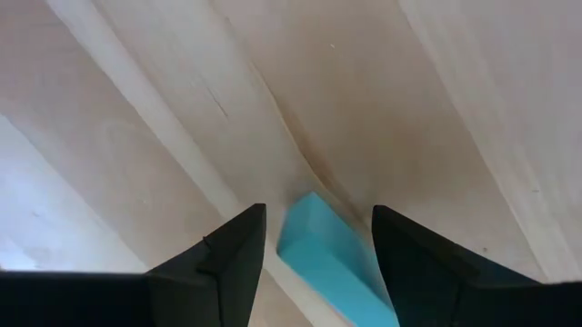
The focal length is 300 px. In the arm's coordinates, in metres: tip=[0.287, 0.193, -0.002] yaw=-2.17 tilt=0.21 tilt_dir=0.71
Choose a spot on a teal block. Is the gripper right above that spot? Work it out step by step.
Teal block: pixel (329, 259)
Where the gripper would land: (320, 217)
Offset right in the picture ~ 0.004 m
Offset up in the picture ~ -0.004 m
Picture right, in the arm's axes = (cos(yaw), sin(yaw)) = (cos(-2.17), sin(-2.17)) = (-0.564, -0.826)
Picture up, in the arm's axes = (-sin(yaw), cos(yaw)) = (0.826, -0.564)
Move = offset right * picture right + offset up * picture up = 0.004 * (-0.564, -0.826) + (-0.004) * (0.826, -0.564) = (-0.006, -0.001) m
Target = tip + move = (0.287, 0.193) + (-0.006, -0.001) = (0.281, 0.192) m
Distance to move = sqrt((-0.006)**2 + (-0.001)**2) = 0.006 m
Lined up (within 0.02 m)? 0.006 < 0.02, so yes
